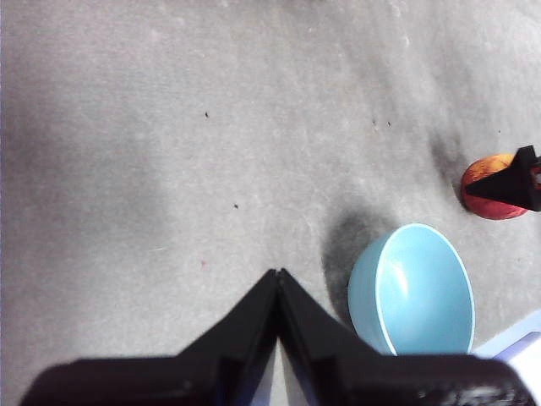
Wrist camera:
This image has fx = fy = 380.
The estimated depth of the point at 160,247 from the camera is 0.250m.
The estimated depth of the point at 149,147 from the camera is 0.262m.
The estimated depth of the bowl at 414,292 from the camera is 0.363m.
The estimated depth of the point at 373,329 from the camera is 0.274m.
